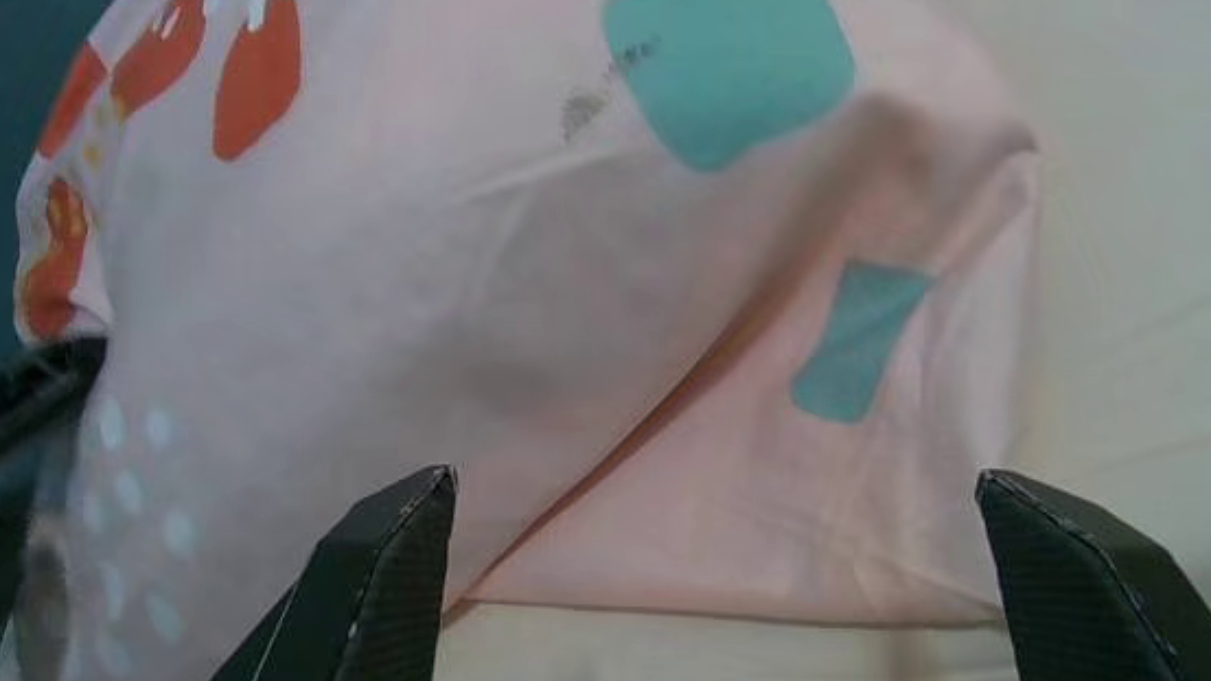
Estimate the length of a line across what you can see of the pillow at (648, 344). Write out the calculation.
Real span ≈ 24.4 cm
Endpoints: (110, 344), (1021, 344)
Span in the image = 1021 - 110 = 911 px
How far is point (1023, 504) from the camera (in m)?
0.103
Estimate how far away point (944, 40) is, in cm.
19.4
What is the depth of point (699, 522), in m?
0.235
